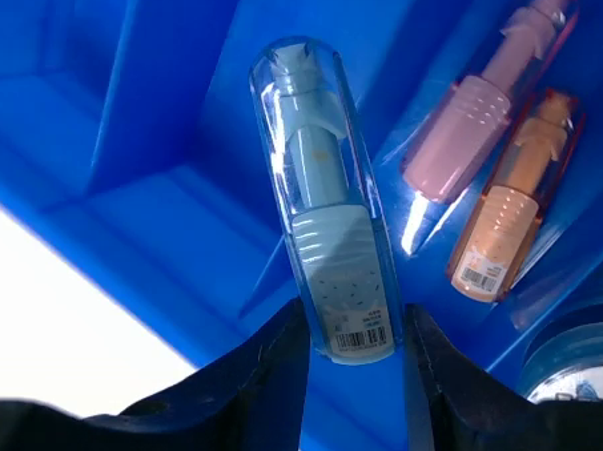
How far in front of the tool tip does the blue tray near 96,51 sit along the approach axis, ignoring sideways offset in centimeters? A rough figure will do. Answer in JSON.
Answer: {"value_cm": 15}
Is the blue tray near 96,51 located on the left relative to the gripper in this image? Answer in JSON.
Answer: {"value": true}
